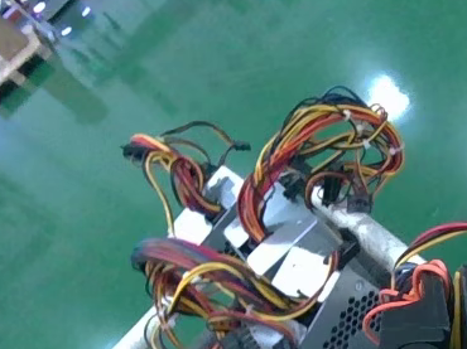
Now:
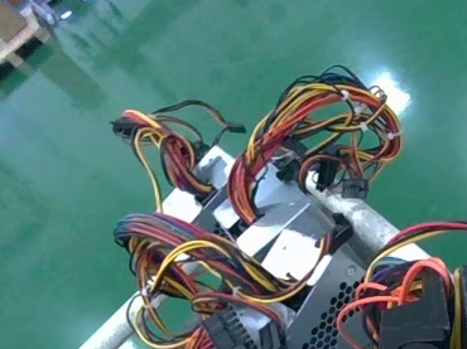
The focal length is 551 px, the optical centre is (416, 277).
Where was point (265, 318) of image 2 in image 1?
[278, 334]
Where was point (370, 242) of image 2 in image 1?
[376, 256]
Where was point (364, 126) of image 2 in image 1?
[366, 143]
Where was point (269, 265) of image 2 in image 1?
[279, 282]
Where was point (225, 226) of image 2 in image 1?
[235, 244]
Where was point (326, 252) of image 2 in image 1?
[334, 269]
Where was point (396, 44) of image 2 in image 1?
[394, 49]
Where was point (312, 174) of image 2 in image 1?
[317, 190]
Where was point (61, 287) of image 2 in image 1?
[70, 302]
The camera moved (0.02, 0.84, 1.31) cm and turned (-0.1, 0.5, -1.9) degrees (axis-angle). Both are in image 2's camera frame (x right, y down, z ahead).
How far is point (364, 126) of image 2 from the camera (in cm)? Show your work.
In image 1: (366, 143)
Lens distortion: small
Without the rotation = (366, 143) rotated by (0.1, -0.5, 1.9) degrees = (366, 140)
Disparity in y = 140 − 126 = 14 px
Pixels from centre = 140 − 277 = -137 px
Depth = (focal length × move down − pixels from centre × move ahead) / disparity = (551 × 0.84 − (-137) × 1.31) / 14 = (462.84 − (-179.47)) / 14 = 642.31 / 14 = 45.9 cm
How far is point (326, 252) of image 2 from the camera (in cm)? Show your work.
In image 1: (334, 269)
Lens distortion: small
Without the rotation = (334, 269) rotated by (0.1, -0.5, 1.9) degrees = (329, 265)
Disparity in y = 265 − 252 = 13 px
Pixels from centre = 265 − 277 = -12 px
Depth = (focal length × move down − pixels from centre × move ahead) / disparity = (551 × 0.84 − (-12) × 1.31) / 13 = (462.84 − (-15.72)) / 13 = 478.56 / 13 = 36.8 cm
